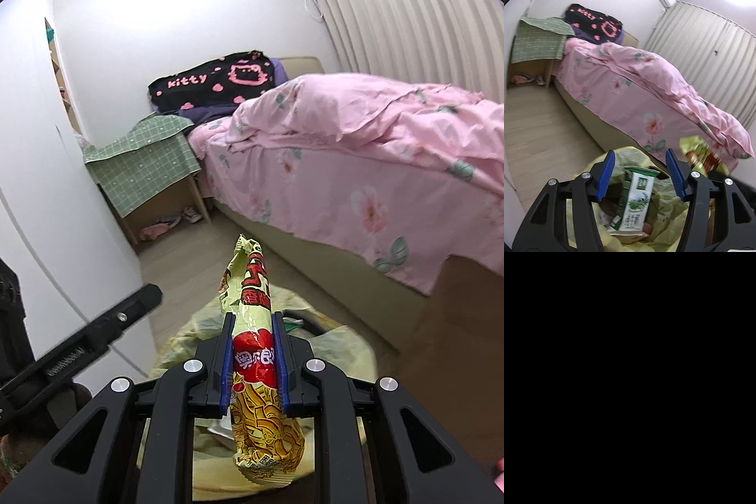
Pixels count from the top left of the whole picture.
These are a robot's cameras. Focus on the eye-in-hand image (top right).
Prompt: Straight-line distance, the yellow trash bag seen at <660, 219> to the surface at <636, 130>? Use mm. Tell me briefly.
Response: Approximately 475 mm.

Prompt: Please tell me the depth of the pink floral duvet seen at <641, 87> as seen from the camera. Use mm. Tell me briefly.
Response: Depth: 572 mm.

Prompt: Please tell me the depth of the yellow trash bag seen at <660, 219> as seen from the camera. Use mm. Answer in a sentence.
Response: It's roughly 193 mm from the lens.

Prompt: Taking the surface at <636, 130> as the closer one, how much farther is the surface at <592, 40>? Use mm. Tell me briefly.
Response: By about 598 mm.

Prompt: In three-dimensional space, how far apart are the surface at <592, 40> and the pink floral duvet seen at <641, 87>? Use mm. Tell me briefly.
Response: About 1291 mm apart.

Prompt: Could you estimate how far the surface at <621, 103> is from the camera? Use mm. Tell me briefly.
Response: 655 mm, roughly.

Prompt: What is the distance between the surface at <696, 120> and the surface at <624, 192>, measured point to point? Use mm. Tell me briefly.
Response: 414 mm

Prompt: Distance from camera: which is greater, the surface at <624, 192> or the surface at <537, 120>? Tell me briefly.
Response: Probably the surface at <537, 120>.

